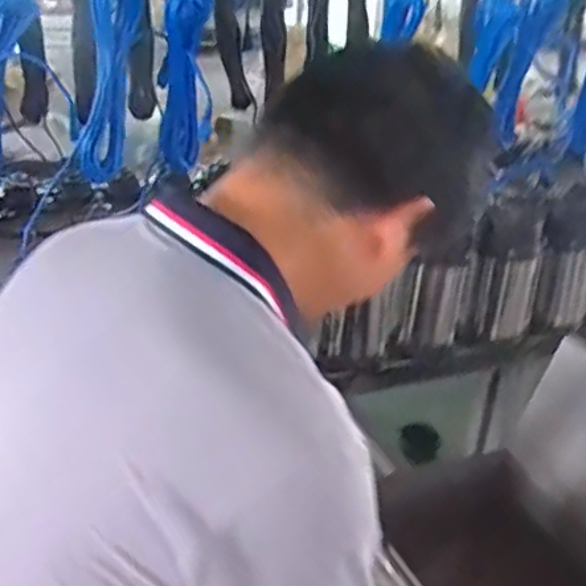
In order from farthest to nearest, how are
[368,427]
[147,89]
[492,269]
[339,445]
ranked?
[368,427] → [147,89] → [492,269] → [339,445]

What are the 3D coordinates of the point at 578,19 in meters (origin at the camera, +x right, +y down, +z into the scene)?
(0.681, -0.654, 1.883)

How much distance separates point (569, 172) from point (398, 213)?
147.5 cm

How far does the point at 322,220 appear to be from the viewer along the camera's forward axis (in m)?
0.622

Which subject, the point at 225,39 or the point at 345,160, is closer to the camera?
the point at 345,160

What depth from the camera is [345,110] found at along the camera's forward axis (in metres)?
0.589

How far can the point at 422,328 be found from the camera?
143.1 centimetres

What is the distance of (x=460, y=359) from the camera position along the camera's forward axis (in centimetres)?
149.4

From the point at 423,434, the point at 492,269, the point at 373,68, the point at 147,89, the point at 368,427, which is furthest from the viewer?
the point at 368,427

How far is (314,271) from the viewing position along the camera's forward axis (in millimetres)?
640

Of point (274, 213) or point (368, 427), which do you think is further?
point (368, 427)

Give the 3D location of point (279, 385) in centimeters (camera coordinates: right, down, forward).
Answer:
(-0.9, 5.9, 49.0)

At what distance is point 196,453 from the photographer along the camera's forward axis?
483mm

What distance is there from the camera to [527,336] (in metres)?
1.536

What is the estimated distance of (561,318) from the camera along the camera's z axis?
61.76 inches

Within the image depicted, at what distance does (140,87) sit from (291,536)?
131.6 cm

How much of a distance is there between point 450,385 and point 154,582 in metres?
2.234

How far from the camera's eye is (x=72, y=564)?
513mm

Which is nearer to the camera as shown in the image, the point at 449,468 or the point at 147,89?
the point at 449,468

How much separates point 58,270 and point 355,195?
254 mm

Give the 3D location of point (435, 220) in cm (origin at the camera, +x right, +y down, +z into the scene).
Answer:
(12.3, -6.3, 67.3)

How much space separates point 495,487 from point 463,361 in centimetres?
23.9

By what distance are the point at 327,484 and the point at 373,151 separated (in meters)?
0.258
